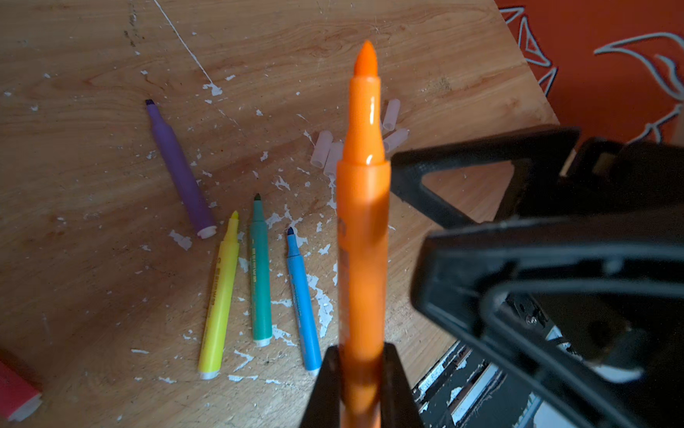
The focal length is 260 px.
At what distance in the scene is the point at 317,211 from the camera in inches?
10.70

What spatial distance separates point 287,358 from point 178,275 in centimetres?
11.2

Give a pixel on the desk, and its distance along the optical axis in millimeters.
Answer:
[79, 188], 210 millimeters

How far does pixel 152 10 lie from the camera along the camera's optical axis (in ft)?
0.84

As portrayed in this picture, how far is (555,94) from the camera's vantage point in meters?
0.52

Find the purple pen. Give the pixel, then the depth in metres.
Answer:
(181,172), 0.227 metres

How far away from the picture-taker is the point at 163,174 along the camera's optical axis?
231 mm

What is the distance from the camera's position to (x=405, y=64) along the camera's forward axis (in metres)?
0.36

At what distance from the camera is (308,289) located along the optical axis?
24.2cm

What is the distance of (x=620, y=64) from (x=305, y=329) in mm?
659

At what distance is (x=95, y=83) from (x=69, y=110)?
0.03 metres

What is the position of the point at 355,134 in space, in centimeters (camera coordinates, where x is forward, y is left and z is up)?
(6.4, -0.4, 1.8)

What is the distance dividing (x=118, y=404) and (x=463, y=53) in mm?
562

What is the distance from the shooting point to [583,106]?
19.50 inches

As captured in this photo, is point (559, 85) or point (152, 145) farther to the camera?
point (559, 85)

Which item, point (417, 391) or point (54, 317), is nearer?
point (54, 317)

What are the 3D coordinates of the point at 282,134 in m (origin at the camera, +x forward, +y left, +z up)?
(0.276, 0.061, 0.078)

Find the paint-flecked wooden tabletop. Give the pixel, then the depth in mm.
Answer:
(79,148), 215 mm

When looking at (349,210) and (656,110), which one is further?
(656,110)

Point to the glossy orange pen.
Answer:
(362, 236)

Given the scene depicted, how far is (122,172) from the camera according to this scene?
221mm

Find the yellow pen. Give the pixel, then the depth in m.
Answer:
[219,304], 0.215 m
